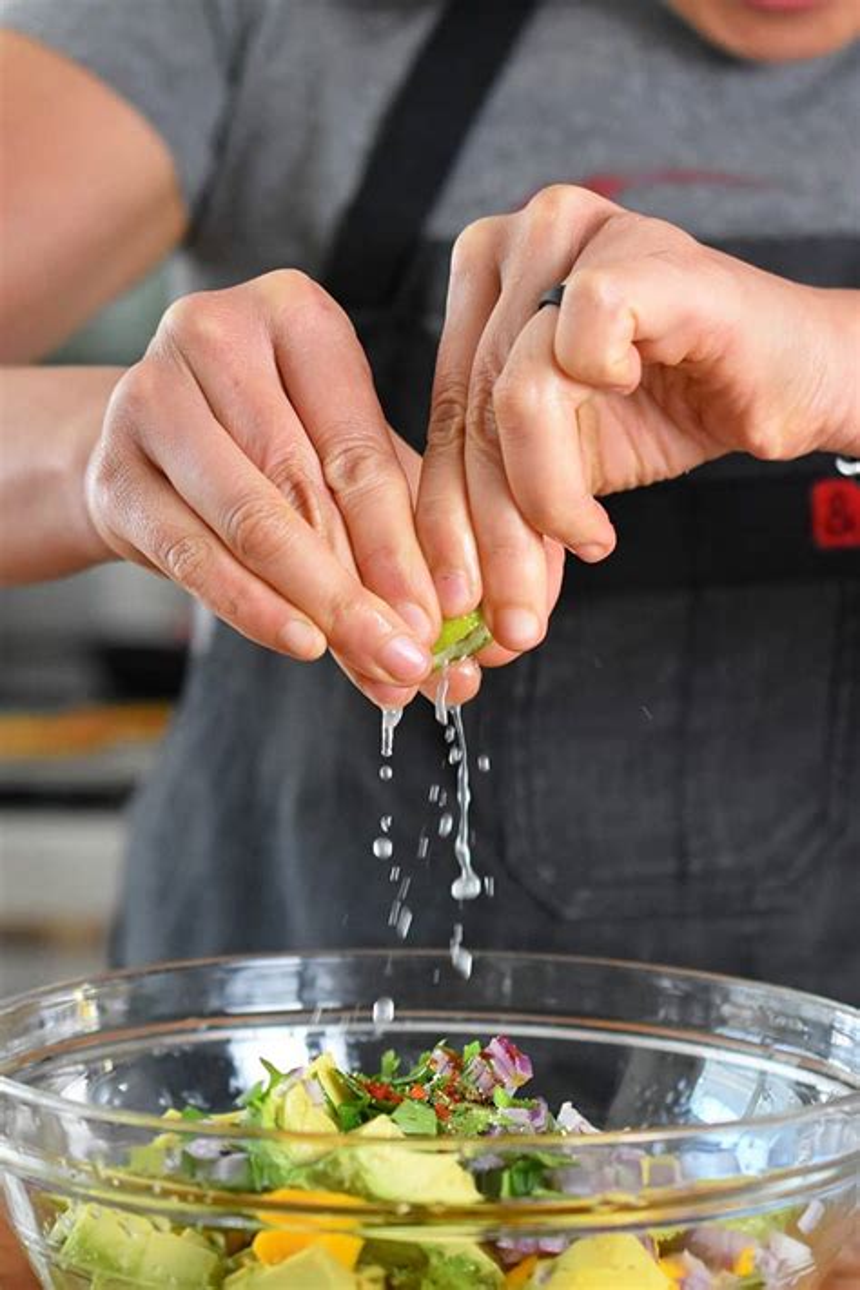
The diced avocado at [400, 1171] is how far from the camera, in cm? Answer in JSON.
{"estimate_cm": 69.2}

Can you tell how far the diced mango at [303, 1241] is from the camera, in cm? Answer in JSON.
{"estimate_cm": 71.2}

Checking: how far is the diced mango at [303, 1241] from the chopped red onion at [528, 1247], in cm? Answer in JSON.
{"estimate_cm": 5.4}

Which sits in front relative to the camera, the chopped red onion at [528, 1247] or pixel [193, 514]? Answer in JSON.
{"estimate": "chopped red onion at [528, 1247]"}

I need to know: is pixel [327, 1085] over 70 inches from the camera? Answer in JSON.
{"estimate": false}

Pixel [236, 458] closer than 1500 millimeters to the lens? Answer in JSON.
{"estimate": true}

